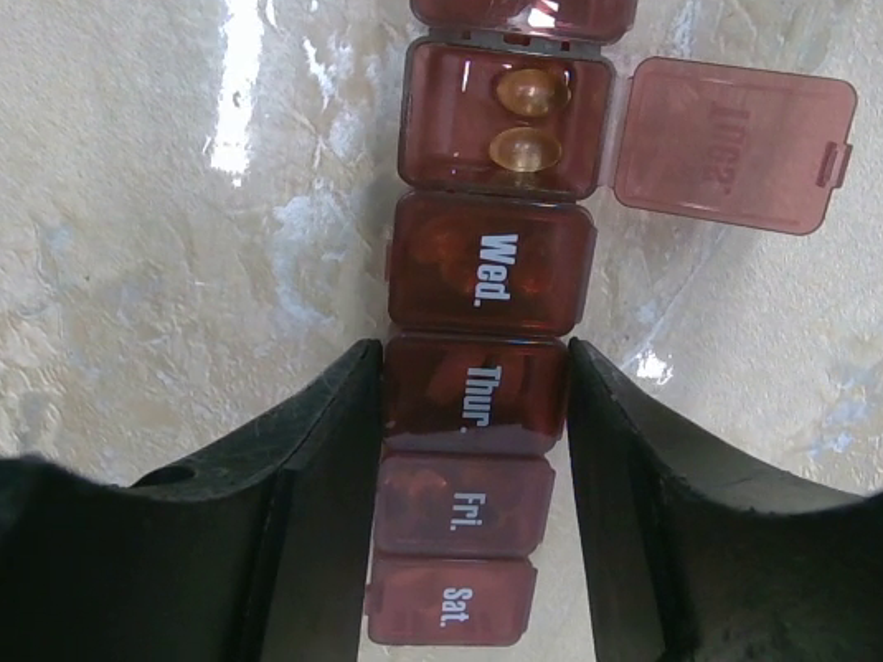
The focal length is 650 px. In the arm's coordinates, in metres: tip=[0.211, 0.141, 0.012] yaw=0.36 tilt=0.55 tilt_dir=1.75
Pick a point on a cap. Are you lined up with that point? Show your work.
Cap: pixel (444, 505)
Spot straight below the gripper: (475, 353)
Gap right in the image ≈ -0.008 m
Gap up in the image ≈ -0.028 m
Image right, in the arm's axes = (cos(yaw), sin(yaw)) = (cos(0.36), sin(0.36)) = (0.936, 0.352)
Image up, in the arm's axes = (-sin(yaw), cos(yaw)) = (-0.352, 0.936)
Move = gap right * image right + gap up * image up = -0.008 * (0.936, 0.352) + (-0.028) * (-0.352, 0.936) = (0.002, -0.029) m
New position = tip + move = (0.211, 0.141) + (0.002, -0.029) = (0.213, 0.112) m
Length of the move = sqrt(0.002^2 + (-0.029)^2) = 0.029 m
Lined up (within 0.02 m)? 0.029 >= 0.02, so no
